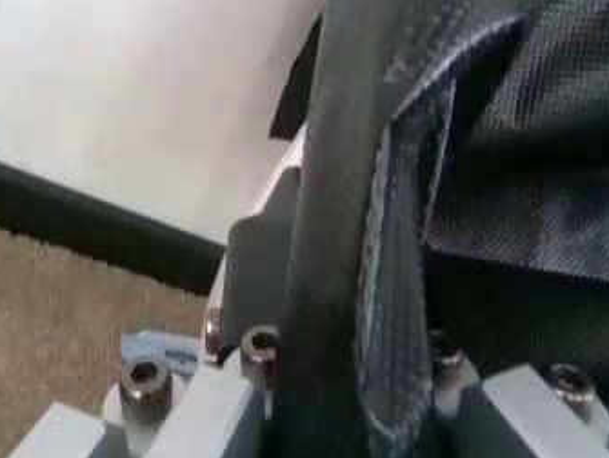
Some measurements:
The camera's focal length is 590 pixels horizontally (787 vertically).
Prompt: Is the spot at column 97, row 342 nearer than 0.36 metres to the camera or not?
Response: Nope

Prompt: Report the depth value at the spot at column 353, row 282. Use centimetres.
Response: The spot at column 353, row 282 sits about 9 centimetres away.

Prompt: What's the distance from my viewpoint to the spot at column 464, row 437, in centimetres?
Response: About 9 centimetres from the camera.

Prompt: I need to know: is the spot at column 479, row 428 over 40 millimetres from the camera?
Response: Yep

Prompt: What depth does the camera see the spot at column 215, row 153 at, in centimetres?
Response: Depth: 45 centimetres.

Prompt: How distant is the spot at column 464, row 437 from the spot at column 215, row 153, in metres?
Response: Somewhere around 0.38 metres.

